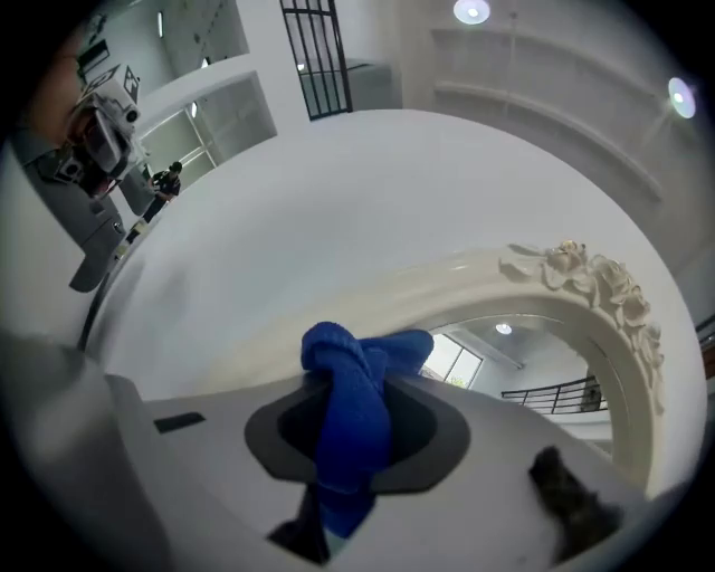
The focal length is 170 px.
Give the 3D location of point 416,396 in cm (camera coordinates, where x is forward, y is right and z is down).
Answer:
(7.1, 2.7, 5.4)

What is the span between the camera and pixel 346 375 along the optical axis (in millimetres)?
82

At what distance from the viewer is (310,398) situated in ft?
0.222

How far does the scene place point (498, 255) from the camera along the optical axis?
0.110 m

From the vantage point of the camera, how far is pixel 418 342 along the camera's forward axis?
0.106 meters

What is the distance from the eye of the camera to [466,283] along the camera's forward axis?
10.4cm

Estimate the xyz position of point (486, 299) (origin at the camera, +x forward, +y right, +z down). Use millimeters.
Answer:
(100, 86, 10)

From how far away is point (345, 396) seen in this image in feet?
0.261

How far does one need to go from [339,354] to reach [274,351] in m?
0.045

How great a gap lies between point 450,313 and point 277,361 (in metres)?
0.115

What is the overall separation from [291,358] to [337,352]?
0.032 m

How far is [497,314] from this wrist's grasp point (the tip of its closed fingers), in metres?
0.117

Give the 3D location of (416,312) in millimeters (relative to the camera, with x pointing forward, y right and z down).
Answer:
(101, 34, 17)

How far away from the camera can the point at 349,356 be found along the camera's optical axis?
0.286 feet

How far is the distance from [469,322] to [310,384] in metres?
0.114

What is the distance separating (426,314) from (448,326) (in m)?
0.026

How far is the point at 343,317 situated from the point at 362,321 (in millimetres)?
12

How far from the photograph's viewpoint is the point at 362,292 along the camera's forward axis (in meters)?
0.112

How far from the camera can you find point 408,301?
10.3 centimetres

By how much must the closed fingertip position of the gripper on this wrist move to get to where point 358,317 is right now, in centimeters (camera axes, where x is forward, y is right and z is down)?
(-0.6, 0.6, -3.3)
